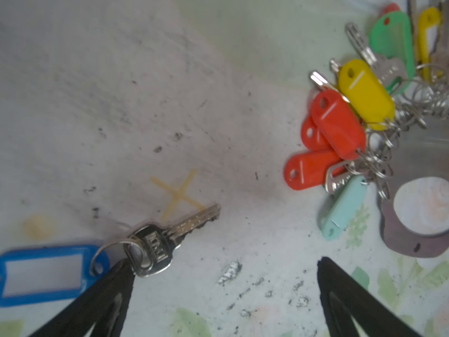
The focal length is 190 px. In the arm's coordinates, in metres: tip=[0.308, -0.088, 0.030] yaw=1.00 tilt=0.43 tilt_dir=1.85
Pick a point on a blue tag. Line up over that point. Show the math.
Blue tag: pixel (41, 273)
Spot straight below the gripper: (214, 246)
Error right in the picture ≈ -0.084 m
Error up in the picture ≈ 0.002 m
Picture right, in the arm's axes = (cos(yaw), sin(yaw)) = (cos(1.00), sin(1.00)) = (0.540, 0.841)
Picture up, in the arm's axes = (-sin(yaw), cos(yaw)) = (-0.841, 0.540)
Move = error right · picture right + error up · picture up = -0.084 · (0.540, 0.841) + 0.002 · (-0.841, 0.540) = (-0.047, -0.070) m
New position = tip + move = (0.308, -0.088) + (-0.047, -0.070) = (0.261, -0.158) m
Length of the move = √((-0.047)² + (-0.070)²) = 0.084 m
Lined up already (within 0.02 m)? 0.084 ≥ 0.02, so no
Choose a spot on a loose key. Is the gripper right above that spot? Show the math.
Loose key: pixel (167, 239)
Spot straight below the gripper: (214, 246)
Error right in the picture ≈ -0.027 m
Error up in the picture ≈ 0.009 m
Picture right, in the arm's axes = (cos(yaw), sin(yaw)) = (cos(1.00), sin(1.00)) = (0.540, 0.841)
Picture up, in the arm's axes = (-sin(yaw), cos(yaw)) = (-0.841, 0.540)
Move = error right · picture right + error up · picture up = -0.027 · (0.540, 0.841) + 0.009 · (-0.841, 0.540) = (-0.022, -0.018) m
New position = tip + move = (0.308, -0.088) + (-0.022, -0.018) = (0.286, -0.106) m
Length of the move = √((-0.022)² + (-0.018)²) = 0.028 m
Lined up (within 0.02 m)? 0.028 ≥ 0.02, so no
